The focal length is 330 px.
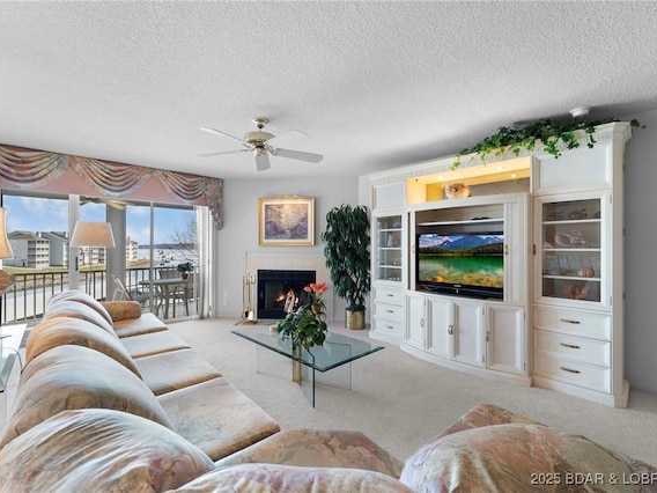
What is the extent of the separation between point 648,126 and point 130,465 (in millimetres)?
3900

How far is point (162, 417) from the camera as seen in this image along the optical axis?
115 cm

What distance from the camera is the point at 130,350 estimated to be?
2394mm

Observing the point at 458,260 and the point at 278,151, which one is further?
the point at 458,260

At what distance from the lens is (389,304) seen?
13.6 feet

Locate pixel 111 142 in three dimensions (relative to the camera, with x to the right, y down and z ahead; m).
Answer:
(-2.28, -1.09, 3.42)

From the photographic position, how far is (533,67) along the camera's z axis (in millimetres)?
1989

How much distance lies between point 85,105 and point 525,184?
13.3ft

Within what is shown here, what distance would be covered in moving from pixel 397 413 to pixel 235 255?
153 inches

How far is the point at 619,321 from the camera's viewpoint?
2.54 m

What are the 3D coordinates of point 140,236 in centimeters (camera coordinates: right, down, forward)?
(-282, -15, 490)

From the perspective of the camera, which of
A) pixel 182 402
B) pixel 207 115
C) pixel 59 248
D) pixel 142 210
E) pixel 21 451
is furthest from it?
pixel 142 210

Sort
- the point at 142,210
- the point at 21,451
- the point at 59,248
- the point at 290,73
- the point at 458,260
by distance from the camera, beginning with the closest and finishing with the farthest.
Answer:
the point at 21,451, the point at 290,73, the point at 458,260, the point at 59,248, the point at 142,210

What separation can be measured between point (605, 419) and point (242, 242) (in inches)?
189

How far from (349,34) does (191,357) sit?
222 cm

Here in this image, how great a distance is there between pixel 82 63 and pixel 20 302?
3808 millimetres

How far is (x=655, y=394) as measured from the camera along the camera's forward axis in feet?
8.78

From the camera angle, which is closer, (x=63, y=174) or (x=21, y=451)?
(x=21, y=451)

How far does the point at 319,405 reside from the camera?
2460 millimetres

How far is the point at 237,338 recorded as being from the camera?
13.9 feet

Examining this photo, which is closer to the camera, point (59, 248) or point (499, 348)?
point (499, 348)

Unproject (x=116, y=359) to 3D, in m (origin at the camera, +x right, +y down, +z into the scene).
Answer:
(-0.99, 0.53, 1.53)

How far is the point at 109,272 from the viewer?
4.67m
